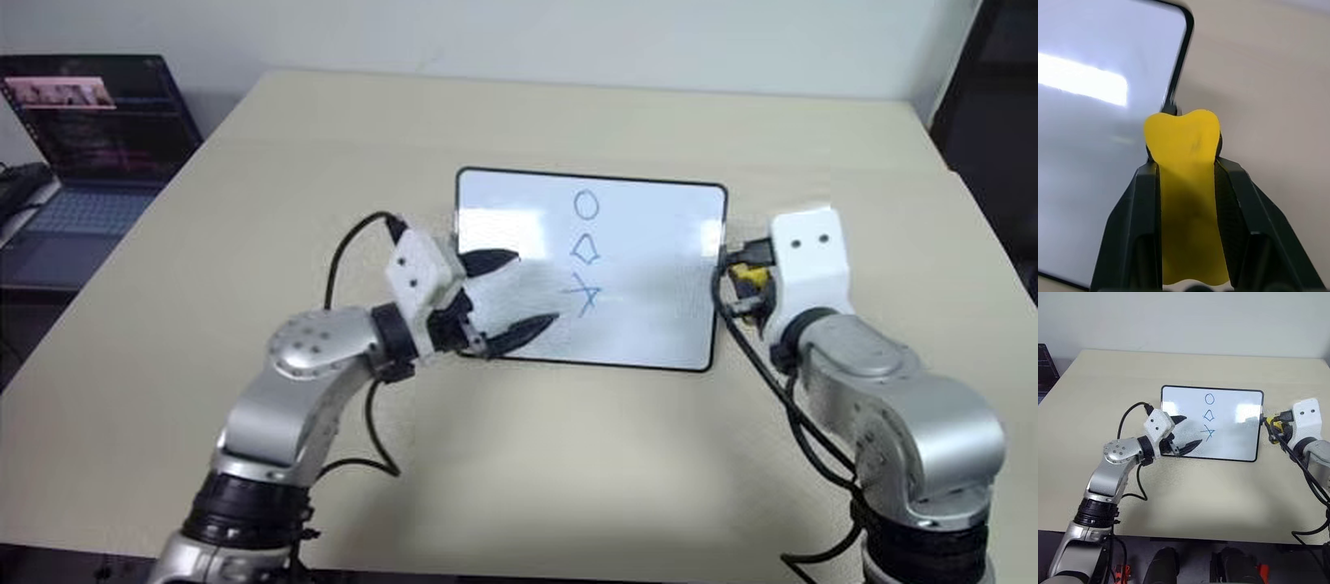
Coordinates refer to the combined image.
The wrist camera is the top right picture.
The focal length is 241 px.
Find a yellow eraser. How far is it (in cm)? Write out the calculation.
Pixel: (1186, 194)
Edge pixels: (1180, 115), (1196, 280)
Span in the image = sqrt((1196 - 1180)^2 + (280 - 115)^2) = 166 px
Physical span: about 6.4 cm
Depth = focal length * physical span / span in the image = 241 * 6.4 / 166 = 9.3 cm
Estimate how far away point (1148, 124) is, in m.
0.10
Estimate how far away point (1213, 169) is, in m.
0.09
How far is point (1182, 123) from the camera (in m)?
0.10
